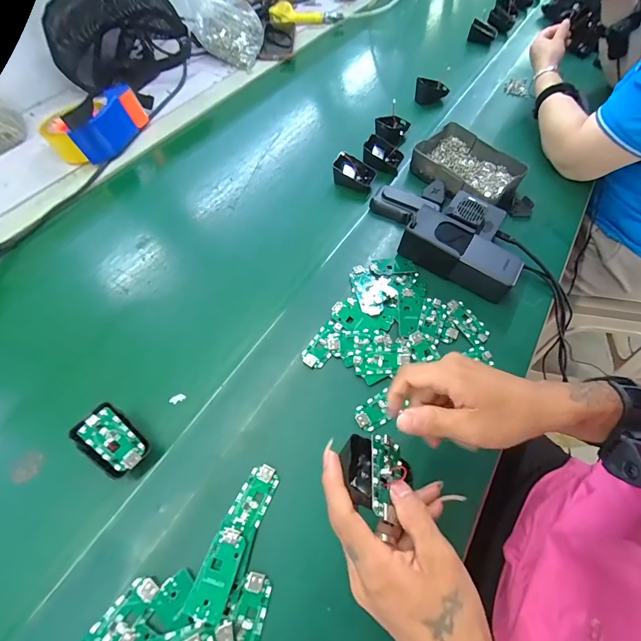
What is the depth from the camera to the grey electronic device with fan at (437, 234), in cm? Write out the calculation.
Edge pixels: (373, 196), (522, 270)
True span across the view ≈ 23.8 cm
Span in pixels = sqrt((522 - 373)^2 + (270 - 196)^2) = 166 px
Focal length ≈ 360 px
Depth = focal length * true span / span in pixels = 360 * 23.8 / 166 = 51.6 cm
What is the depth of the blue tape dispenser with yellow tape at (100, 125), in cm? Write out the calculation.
Edge pixels: (54, 152), (144, 109)
True span across the view ≈ 16.7 cm
Span in pixels = sqrt((144 - 54)^2 + (152 - 109)^2) = 100 px
Depth = focal length * true span / span in pixels = 360 * 16.7 / 100 = 60.1 cm
